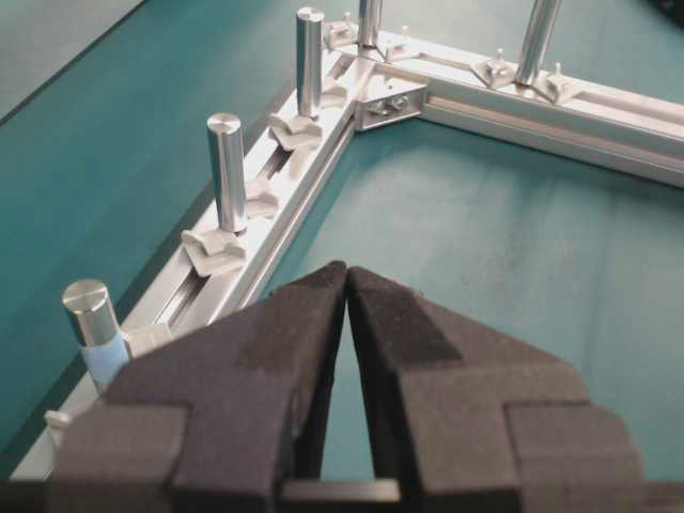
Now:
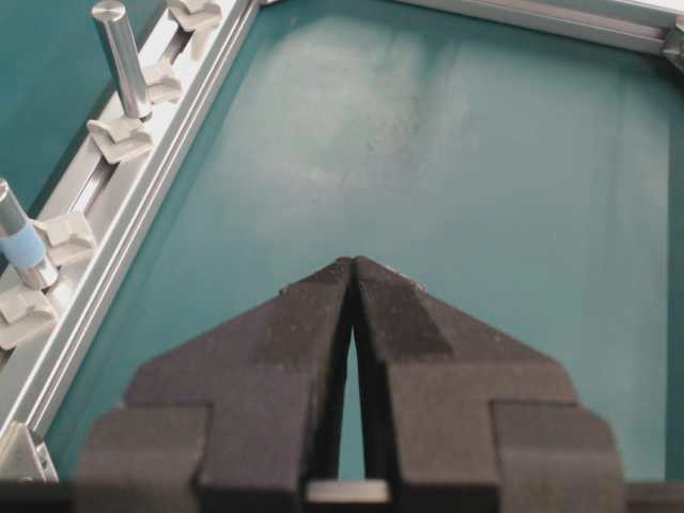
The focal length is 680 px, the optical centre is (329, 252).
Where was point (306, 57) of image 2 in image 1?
[398, 185]
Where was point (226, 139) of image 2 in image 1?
[314, 261]
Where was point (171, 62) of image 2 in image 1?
[268, 180]
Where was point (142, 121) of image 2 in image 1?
[236, 235]
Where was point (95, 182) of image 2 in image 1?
[181, 295]
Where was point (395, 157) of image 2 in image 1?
[492, 293]
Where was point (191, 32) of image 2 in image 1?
[291, 151]
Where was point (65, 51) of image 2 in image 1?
[158, 162]
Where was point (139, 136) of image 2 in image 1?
[233, 250]
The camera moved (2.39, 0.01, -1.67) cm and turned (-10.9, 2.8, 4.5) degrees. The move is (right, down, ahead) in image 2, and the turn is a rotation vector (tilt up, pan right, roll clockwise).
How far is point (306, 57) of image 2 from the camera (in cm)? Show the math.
Same point in image 1: (398, 185)
Lens distortion: small
Without the rotation = (398, 185) rotated by (10.9, -2.8, -4.5) degrees = (356, 47)
Disparity in x = 356 − 306 = 50 px
Pixels from centre = 356 − 329 = 27 px
Depth = (focal length × move right − pixels from centre × move ahead) / disparity = (680 × 2.39 − 27 × (-1.67)) / 50 = (1625.2 − (-45.09)) / 50 = 1670.29 / 50 = 33.4 cm
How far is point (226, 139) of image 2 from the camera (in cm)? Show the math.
Same point in image 1: (314, 261)
Lens distortion: small
Without the rotation = (314, 261) rotated by (10.9, -2.8, -4.5) degrees = (276, 133)
Disparity in x = 276 − 226 = 50 px
Pixels from centre = 276 − 329 = -53 px
Depth = (focal length × move right − pixels from centre × move ahead) / disparity = (680 × 2.39 − (-53) × (-1.67)) / 50 = (1625.2 − 88.51) / 50 = 1536.69 / 50 = 30.7 cm
